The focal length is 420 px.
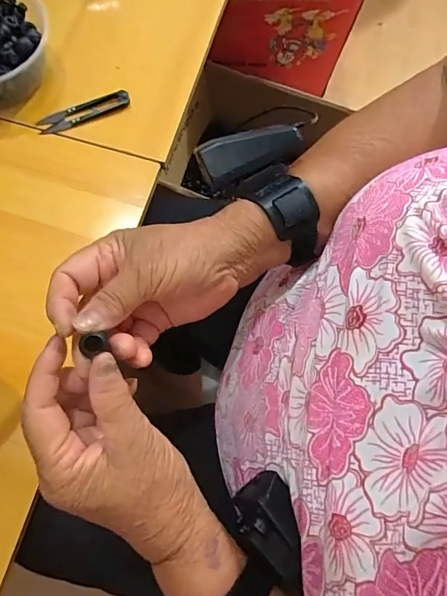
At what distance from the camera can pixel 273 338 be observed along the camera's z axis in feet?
0.999

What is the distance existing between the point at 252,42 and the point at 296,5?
107 mm

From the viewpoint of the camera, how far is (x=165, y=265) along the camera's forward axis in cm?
25.6

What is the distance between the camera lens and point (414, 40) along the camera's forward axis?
126.6 centimetres

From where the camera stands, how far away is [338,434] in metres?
0.210

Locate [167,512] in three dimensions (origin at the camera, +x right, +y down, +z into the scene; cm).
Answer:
(-3.2, 11.8, 23.4)

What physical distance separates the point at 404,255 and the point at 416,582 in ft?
0.443

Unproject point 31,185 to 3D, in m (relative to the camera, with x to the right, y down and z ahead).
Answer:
(-0.198, -0.116, 0.412)

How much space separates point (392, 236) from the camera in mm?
215

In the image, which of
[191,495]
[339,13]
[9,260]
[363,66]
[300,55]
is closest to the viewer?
[191,495]

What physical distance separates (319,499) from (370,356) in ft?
0.261

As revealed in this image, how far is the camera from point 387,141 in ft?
0.938

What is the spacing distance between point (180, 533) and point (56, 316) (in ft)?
0.460

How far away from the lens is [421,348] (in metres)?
0.200

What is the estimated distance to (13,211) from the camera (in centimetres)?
40.2

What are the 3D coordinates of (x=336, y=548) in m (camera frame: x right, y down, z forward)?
(0.050, 0.113, 0.200)

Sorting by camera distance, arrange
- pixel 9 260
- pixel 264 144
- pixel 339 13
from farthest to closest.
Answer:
pixel 339 13 > pixel 9 260 > pixel 264 144

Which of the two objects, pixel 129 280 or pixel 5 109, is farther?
pixel 5 109

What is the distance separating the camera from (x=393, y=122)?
0.290 metres

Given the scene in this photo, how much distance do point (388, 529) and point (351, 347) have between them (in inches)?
3.09

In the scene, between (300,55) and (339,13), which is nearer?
(339,13)

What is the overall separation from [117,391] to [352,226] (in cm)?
16.6

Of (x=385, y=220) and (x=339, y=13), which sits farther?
(x=339, y=13)
